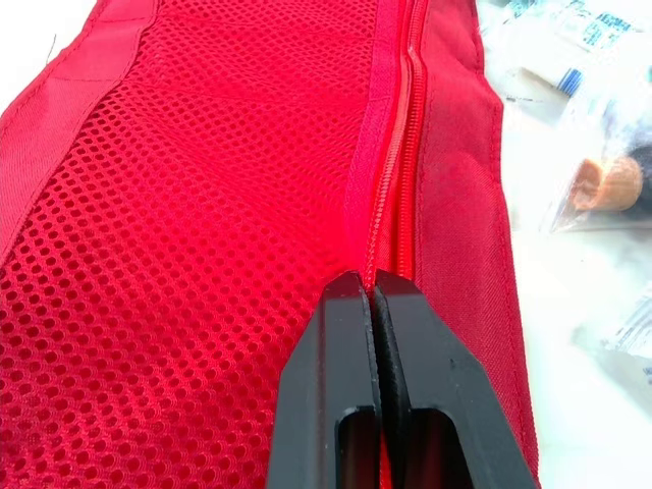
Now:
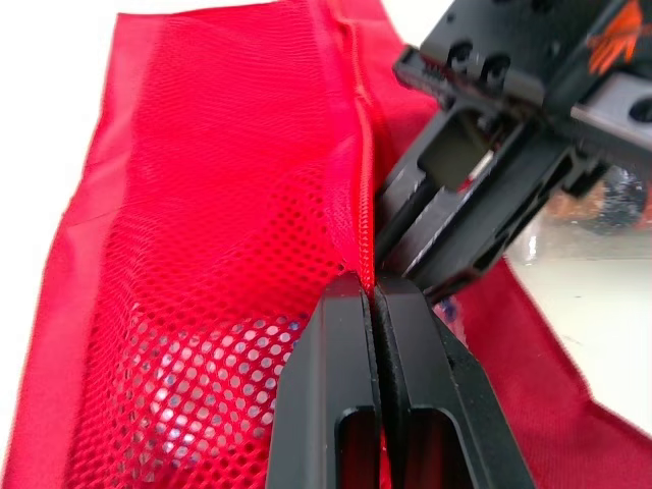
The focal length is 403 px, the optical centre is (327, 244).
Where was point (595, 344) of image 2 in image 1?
[588, 308]
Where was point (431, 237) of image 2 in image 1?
moved
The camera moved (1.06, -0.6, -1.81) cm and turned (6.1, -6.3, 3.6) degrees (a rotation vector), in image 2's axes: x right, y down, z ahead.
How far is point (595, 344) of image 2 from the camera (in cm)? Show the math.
Same point in image 1: (588, 308)
Lens distortion: small
With the camera's turn undone = (588, 308) rotated by (-6.1, 6.3, -3.6) degrees = (668, 340)
Shift in x = 668 − 595 = 73 px
Pixels from centre = 668 − 327 = 341 px
Depth = (focal length × move right − pixels from centre × move ahead) / shift = (403 × 1.06 − 341 × (-1.81)) / 73 = (427.18 − (-617.21)) / 73 = 1044.39 / 73 = 14.3 cm
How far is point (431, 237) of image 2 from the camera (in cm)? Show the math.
Same point in image 1: it moved, so can't triangulate
Estimated depth ≈ 10.1 cm
